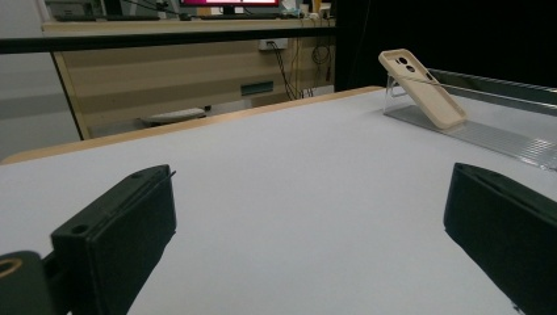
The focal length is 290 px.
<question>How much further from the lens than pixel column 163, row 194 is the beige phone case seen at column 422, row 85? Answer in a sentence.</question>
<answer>I'd say 390 millimetres.</answer>
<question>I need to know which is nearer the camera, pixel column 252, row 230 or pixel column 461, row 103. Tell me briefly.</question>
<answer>Pixel column 252, row 230, it seems.</answer>
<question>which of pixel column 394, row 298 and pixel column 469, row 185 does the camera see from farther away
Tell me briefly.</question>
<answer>Looks like pixel column 394, row 298.</answer>
